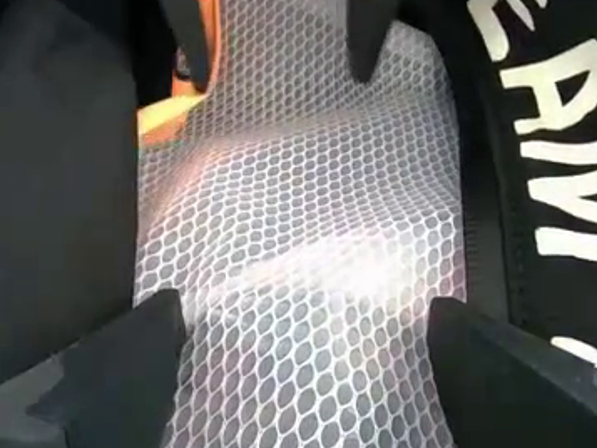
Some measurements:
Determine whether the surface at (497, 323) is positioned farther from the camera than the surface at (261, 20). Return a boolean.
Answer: False
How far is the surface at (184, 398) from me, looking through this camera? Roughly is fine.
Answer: 11 cm
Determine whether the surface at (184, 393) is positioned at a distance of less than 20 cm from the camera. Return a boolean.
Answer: True
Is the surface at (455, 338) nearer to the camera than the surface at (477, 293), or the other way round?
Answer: The surface at (455, 338)
